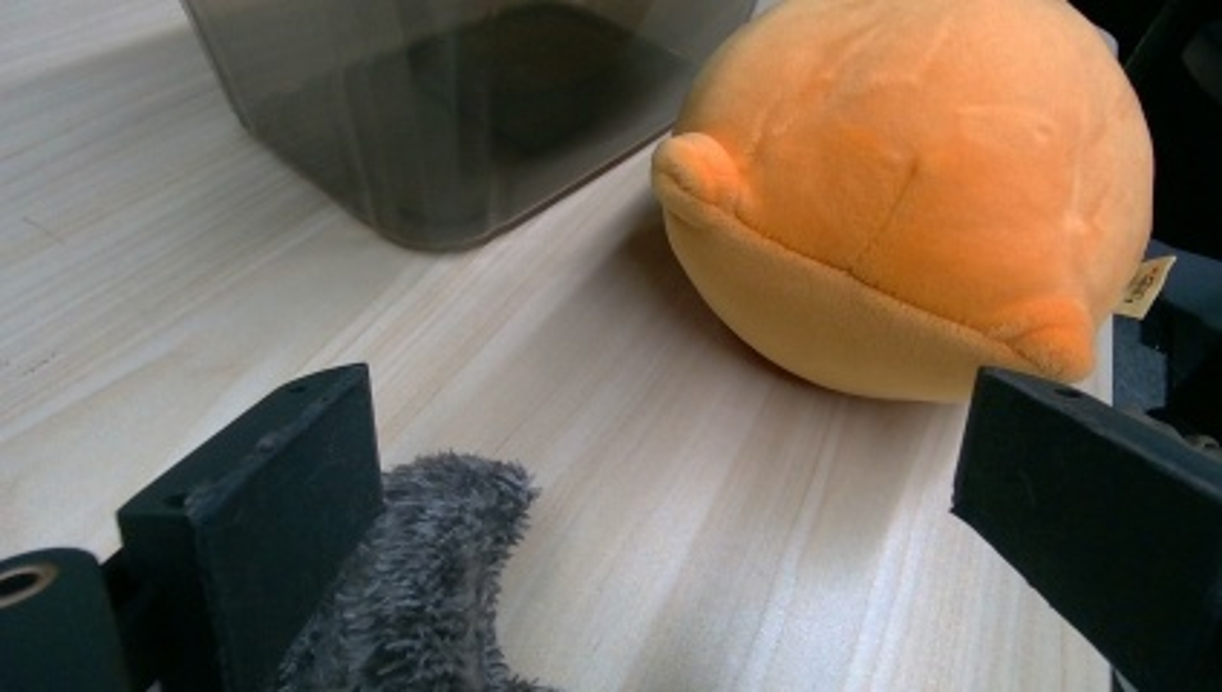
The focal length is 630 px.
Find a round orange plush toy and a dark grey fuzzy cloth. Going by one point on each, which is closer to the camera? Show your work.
Round orange plush toy: pixel (923, 185), depth ~ 13.3 cm
Dark grey fuzzy cloth: pixel (410, 575), depth ~ 10.1 cm
Compare the depths: 10.1 < 13.3
Answer: dark grey fuzzy cloth
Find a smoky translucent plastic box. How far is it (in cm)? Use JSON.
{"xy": [462, 111], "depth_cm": 17.5}
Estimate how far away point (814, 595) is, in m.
0.158
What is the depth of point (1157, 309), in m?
1.298
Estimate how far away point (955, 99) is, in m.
0.135
